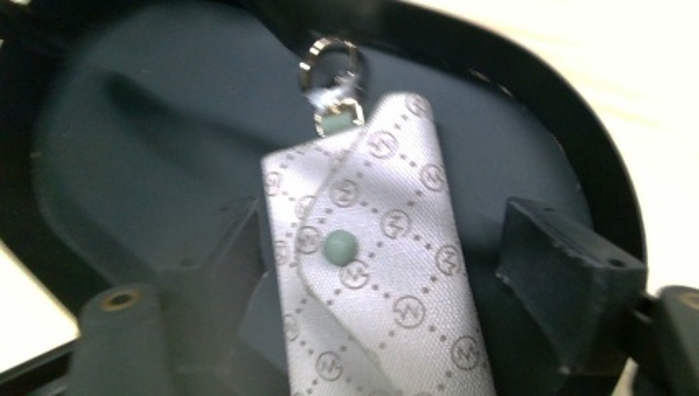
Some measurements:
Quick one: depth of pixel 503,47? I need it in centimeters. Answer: 10.2 cm
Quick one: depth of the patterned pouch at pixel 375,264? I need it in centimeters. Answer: 10.3 cm
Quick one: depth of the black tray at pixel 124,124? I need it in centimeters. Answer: 18.3 cm
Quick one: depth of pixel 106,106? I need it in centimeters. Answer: 19.0 cm
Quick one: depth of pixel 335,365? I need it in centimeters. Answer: 10.5 cm
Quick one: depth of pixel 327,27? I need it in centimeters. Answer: 14.8 cm
